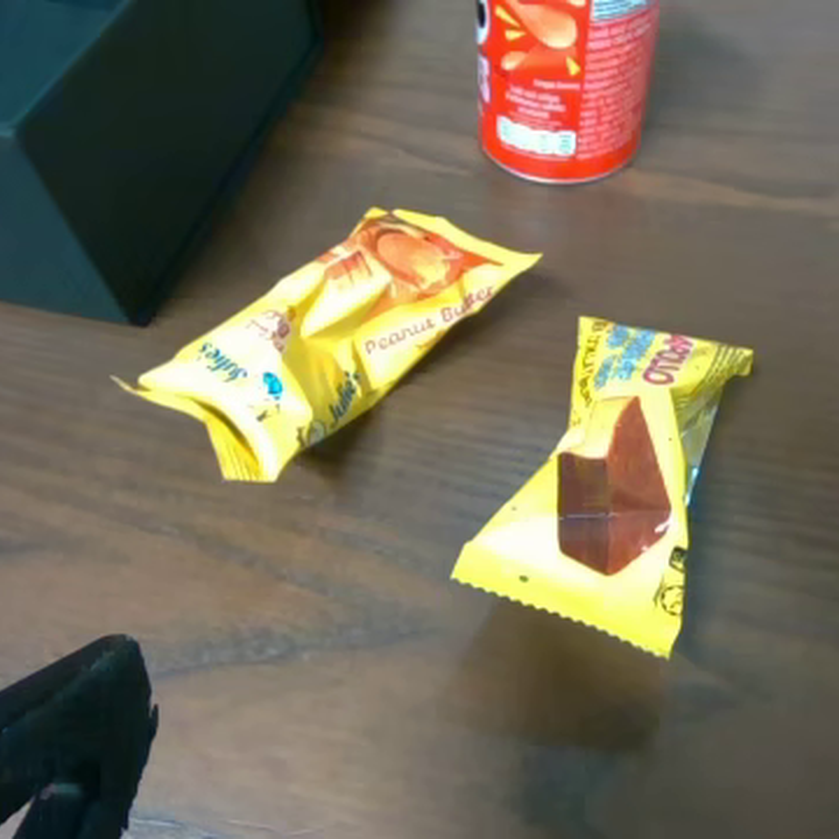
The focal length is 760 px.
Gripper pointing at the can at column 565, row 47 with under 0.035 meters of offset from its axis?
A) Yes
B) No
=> B) No
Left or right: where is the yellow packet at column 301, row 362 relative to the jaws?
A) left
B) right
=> A) left
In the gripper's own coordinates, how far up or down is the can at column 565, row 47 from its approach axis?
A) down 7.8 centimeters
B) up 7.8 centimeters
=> B) up 7.8 centimeters
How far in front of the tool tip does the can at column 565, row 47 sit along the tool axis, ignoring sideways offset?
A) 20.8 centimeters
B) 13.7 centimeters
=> A) 20.8 centimeters
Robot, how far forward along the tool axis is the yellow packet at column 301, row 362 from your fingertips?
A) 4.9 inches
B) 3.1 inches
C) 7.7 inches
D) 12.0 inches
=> A) 4.9 inches
